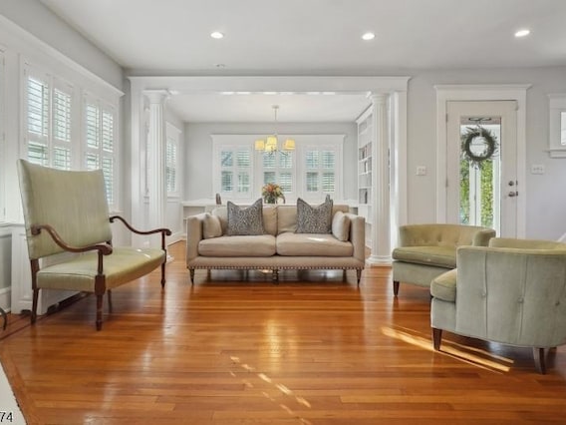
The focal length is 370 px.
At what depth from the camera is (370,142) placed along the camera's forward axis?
6987mm

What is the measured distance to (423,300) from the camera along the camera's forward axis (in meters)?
3.42

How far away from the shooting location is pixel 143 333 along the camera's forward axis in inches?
101

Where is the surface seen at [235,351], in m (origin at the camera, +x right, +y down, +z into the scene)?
(-0.29, 0.86, 2.26)

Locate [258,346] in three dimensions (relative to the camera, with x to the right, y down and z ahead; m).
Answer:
(-0.16, 0.85, 2.34)

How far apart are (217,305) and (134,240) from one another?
7.71ft

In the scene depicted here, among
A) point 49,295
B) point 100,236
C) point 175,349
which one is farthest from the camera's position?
point 100,236

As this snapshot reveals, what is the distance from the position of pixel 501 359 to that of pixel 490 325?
27 cm

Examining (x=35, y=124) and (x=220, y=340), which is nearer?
(x=220, y=340)

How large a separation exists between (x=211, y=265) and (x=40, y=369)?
2.12m

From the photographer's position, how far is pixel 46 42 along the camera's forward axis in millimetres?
3417

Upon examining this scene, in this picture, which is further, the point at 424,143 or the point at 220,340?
the point at 424,143

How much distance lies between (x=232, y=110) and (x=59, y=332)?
5.47m

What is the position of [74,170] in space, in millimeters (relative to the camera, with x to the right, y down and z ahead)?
(-2236, -453, 3913)

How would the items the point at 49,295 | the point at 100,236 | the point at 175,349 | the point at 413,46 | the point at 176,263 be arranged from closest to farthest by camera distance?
the point at 175,349
the point at 49,295
the point at 100,236
the point at 413,46
the point at 176,263

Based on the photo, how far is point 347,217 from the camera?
13.7 ft

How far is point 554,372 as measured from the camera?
2.02 m

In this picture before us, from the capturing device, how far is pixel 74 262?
2.89 metres

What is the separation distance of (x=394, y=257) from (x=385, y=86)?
258 centimetres

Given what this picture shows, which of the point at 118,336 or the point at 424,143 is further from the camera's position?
the point at 424,143

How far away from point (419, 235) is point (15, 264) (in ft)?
11.7

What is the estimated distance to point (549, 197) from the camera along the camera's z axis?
4.98 m

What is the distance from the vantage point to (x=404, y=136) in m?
4.97
